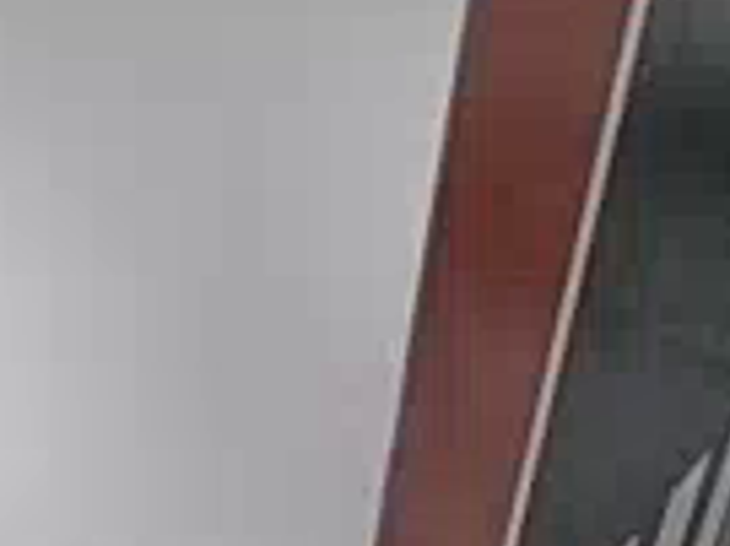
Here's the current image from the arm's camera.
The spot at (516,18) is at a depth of 260 cm.
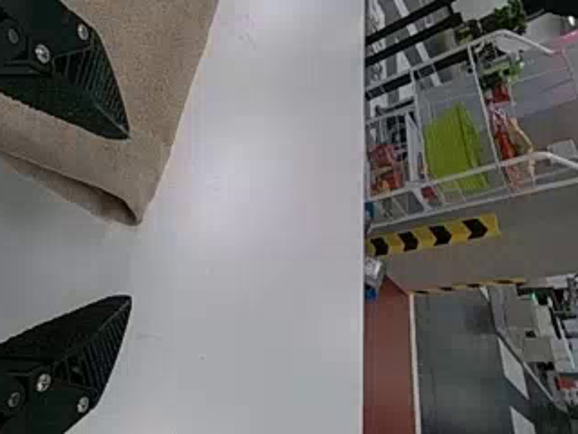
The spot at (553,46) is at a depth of 242 cm.
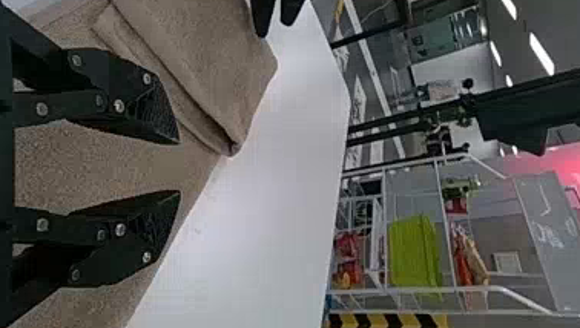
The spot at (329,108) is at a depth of 68 cm.
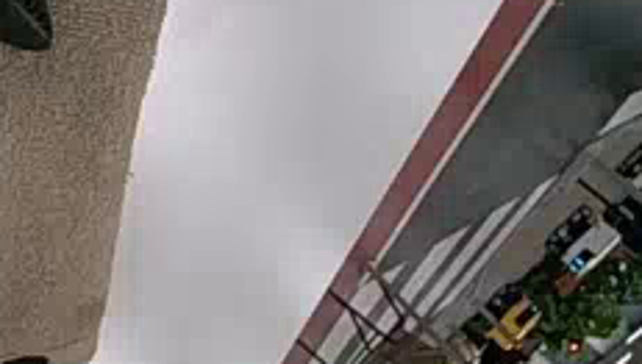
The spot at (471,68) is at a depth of 287 cm.
